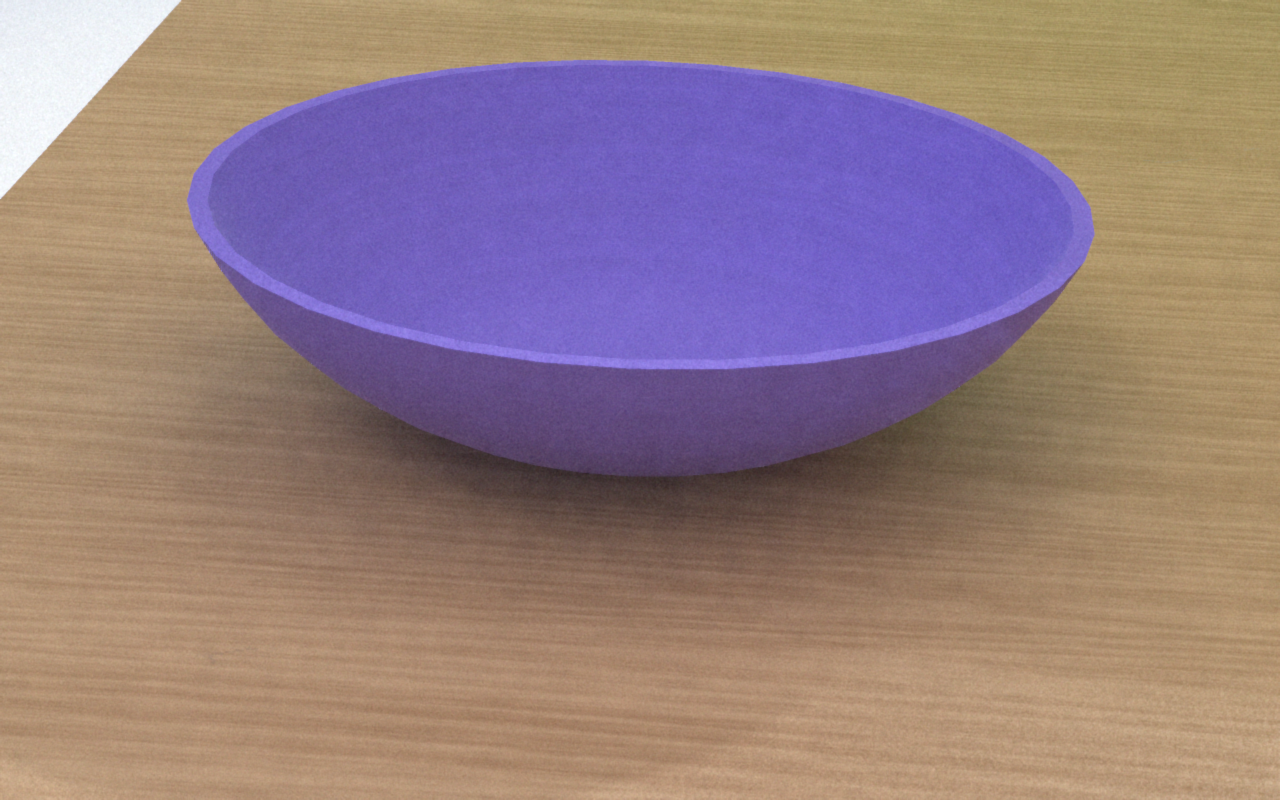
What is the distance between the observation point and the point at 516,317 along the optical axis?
422 mm

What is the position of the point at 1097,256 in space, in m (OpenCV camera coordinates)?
(0.083, -0.026, 0.468)

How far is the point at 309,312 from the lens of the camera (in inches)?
13.64

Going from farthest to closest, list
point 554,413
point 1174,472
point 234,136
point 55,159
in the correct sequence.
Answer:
point 55,159, point 234,136, point 1174,472, point 554,413

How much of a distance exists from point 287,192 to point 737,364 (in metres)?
0.11

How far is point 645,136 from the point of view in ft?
1.48

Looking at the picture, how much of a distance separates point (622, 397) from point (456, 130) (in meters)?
0.12

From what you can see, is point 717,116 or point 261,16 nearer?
point 717,116

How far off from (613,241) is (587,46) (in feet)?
0.47

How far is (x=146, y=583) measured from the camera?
0.34 metres

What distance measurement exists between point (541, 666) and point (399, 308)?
106mm

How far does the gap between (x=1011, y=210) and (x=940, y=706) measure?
4.55 inches

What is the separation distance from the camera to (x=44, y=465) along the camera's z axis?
37.5cm

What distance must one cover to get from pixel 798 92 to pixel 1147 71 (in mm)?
155

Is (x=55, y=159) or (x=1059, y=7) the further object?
(x=1059, y=7)

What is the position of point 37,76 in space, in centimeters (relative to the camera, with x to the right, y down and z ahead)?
(-69.2, -37.2, 297.0)

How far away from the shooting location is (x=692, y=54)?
0.58 meters

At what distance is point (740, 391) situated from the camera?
33.7cm

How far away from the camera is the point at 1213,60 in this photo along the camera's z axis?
23.03 inches

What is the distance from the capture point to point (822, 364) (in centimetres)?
33.6

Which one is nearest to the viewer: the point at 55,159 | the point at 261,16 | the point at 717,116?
the point at 717,116

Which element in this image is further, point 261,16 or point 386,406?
point 261,16

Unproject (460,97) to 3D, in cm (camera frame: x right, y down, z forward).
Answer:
(-3.1, -5.2, 44.5)
